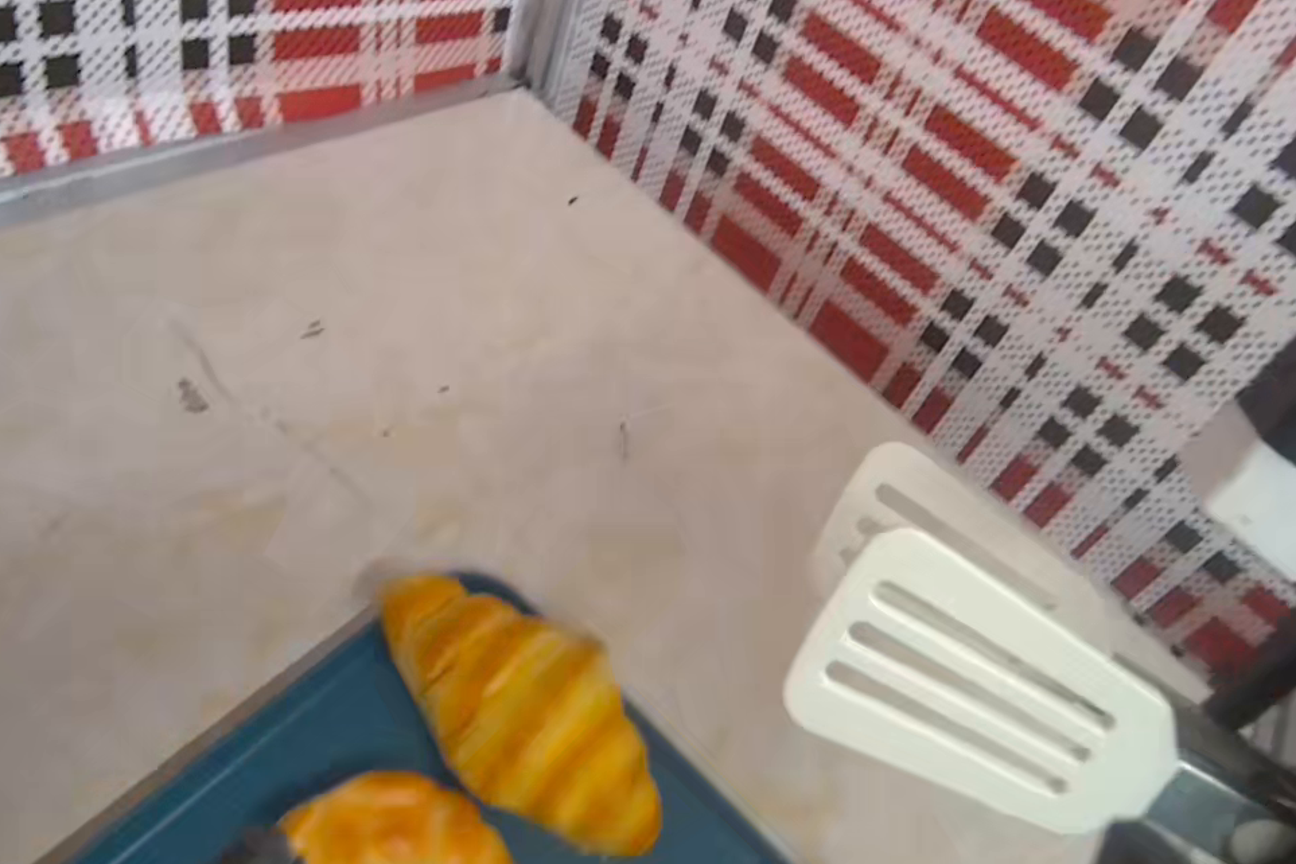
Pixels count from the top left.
Quick one: is the smaller croissant near (508, 682) under 0.18 m wide?
Yes.
